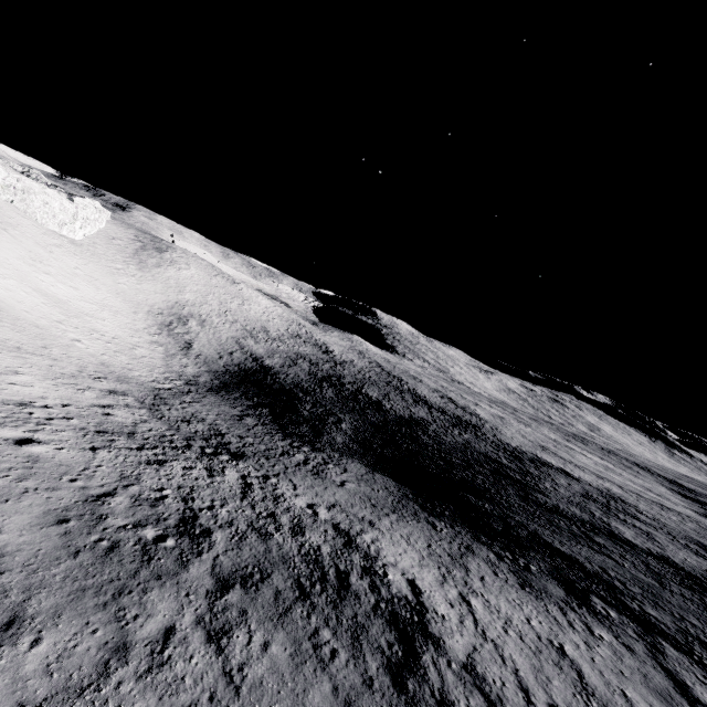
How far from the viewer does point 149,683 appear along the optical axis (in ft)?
26.2

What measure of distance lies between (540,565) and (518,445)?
53204mm

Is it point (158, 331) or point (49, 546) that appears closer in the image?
point (49, 546)

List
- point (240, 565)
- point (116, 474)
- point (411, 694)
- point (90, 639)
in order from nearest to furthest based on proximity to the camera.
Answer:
point (90, 639) < point (411, 694) < point (240, 565) < point (116, 474)

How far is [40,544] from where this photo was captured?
10766 millimetres

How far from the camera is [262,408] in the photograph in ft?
164

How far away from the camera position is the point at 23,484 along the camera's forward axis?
1332 centimetres

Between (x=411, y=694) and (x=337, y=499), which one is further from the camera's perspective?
(x=337, y=499)

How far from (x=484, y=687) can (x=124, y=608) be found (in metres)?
11.6

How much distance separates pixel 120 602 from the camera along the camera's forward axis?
9.84 m

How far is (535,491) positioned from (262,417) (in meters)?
35.8

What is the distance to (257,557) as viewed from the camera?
14734 mm

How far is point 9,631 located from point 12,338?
3392 centimetres

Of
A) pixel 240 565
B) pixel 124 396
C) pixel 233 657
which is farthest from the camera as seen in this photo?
pixel 124 396

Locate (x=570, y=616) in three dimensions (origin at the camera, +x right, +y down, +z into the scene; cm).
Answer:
(1166, 1415, 1898)

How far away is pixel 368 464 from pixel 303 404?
1994 centimetres

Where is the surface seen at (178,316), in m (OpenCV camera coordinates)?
(-35.69, -7.54, 72.06)

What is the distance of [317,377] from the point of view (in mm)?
75250

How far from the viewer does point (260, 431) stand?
39938 mm

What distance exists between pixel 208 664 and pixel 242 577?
402cm

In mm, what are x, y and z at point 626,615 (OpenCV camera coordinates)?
(16266, 15609, 21031)

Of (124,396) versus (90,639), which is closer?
(90,639)

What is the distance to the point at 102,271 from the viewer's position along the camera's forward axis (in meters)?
65.5
